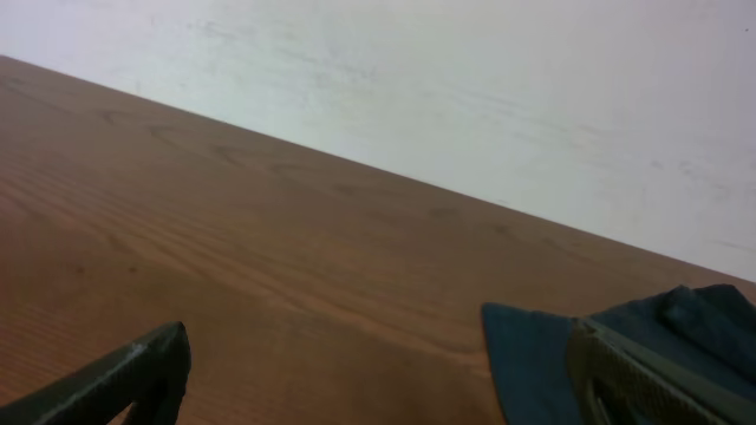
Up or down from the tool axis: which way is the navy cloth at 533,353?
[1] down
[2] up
1
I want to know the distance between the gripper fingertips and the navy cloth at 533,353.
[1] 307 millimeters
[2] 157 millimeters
1
